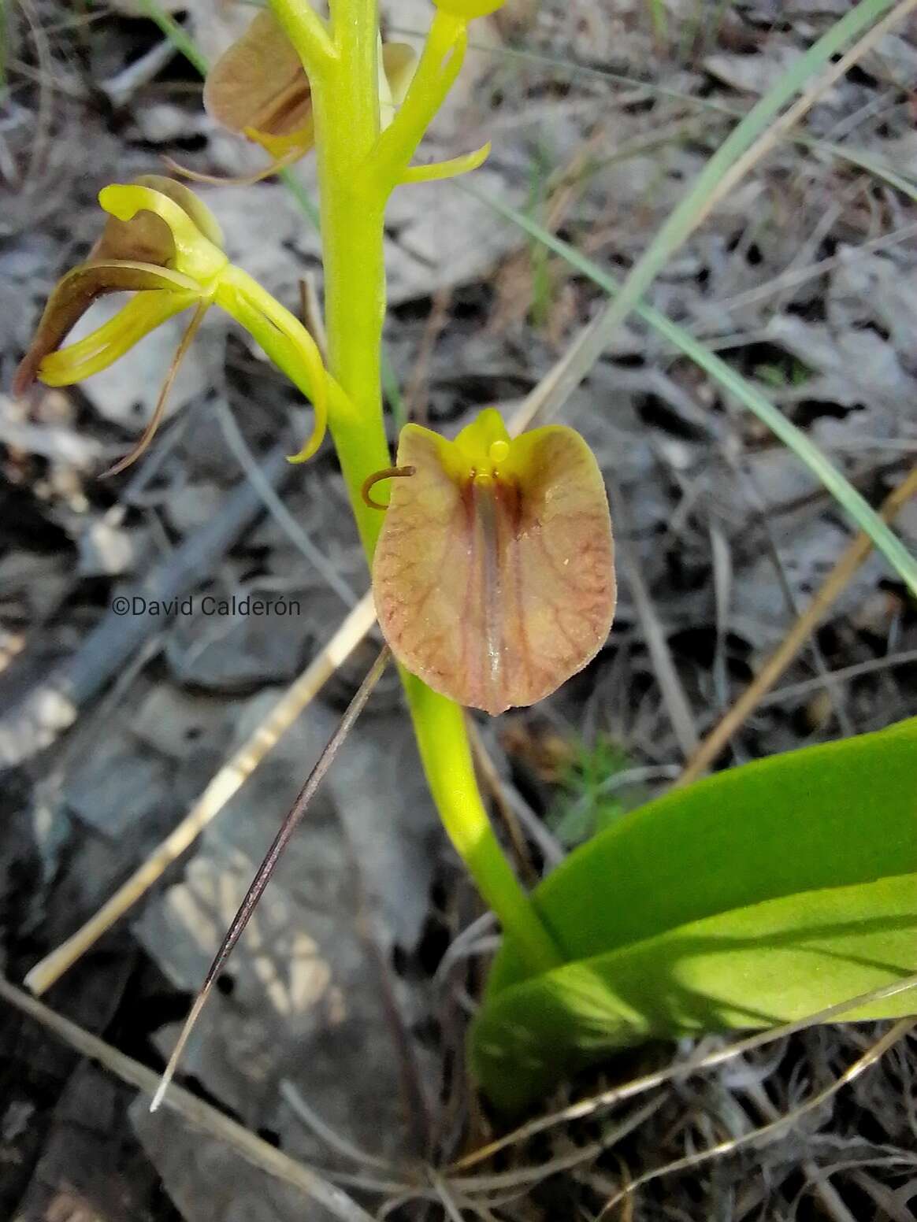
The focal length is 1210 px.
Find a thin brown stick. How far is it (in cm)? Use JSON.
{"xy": [270, 861], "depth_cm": 5.7}
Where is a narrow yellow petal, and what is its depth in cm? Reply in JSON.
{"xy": [112, 338], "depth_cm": 6.0}
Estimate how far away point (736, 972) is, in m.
0.057
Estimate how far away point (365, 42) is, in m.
0.055
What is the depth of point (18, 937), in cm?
8.3
